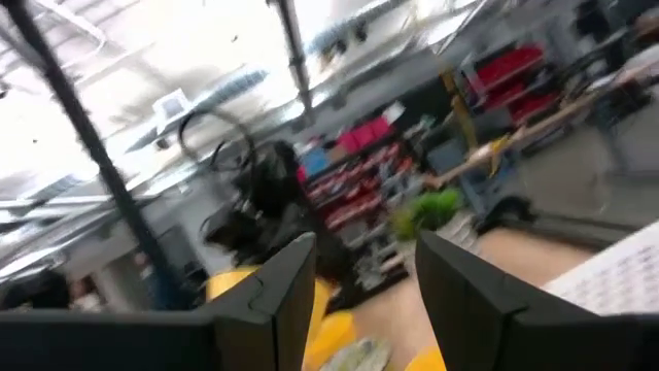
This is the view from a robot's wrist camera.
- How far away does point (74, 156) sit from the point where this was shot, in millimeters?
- That's 3053 mm.
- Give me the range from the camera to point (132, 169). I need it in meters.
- 3.563 m from the camera.
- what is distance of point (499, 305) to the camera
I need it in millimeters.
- About 62 mm from the camera.
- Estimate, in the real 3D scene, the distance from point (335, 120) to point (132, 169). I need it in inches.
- Somewhere around 91.7 in.
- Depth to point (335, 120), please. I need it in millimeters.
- Roughly 4064 mm from the viewpoint.
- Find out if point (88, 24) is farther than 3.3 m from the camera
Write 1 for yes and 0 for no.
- 0
